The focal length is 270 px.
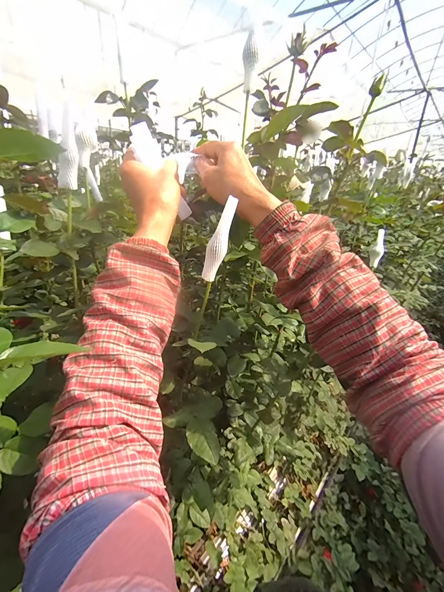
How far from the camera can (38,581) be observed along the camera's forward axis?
157 millimetres

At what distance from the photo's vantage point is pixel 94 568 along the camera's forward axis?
15.3cm

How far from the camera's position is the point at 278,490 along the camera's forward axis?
41.31 inches

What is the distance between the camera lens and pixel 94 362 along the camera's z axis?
0.813 feet

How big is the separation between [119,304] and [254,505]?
1.068 metres

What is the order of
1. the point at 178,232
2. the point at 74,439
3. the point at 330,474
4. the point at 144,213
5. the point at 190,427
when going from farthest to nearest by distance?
the point at 330,474 > the point at 178,232 > the point at 190,427 > the point at 144,213 > the point at 74,439

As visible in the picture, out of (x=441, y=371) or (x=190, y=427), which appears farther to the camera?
(x=190, y=427)

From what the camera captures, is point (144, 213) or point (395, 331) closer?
point (395, 331)

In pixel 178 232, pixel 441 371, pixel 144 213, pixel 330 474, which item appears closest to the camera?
pixel 441 371

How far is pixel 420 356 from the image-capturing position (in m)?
0.257

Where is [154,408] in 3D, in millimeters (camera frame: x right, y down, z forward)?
(-67, 111, 263)

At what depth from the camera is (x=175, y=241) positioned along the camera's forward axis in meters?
0.446

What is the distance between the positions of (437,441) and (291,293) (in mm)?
192

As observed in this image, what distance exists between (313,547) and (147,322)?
4.004 ft

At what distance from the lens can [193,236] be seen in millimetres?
443

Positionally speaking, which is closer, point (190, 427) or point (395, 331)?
point (395, 331)

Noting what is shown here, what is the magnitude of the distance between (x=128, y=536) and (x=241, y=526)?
1.009 m

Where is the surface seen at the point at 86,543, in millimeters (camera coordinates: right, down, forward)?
(-83, 152, 163)

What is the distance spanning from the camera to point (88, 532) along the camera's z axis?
0.168 metres

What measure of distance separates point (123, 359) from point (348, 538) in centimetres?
134.1

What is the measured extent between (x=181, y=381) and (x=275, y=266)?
26.1 centimetres

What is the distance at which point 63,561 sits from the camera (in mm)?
159

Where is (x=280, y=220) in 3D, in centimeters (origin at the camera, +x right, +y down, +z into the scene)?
(6.9, -8.9, 31.3)
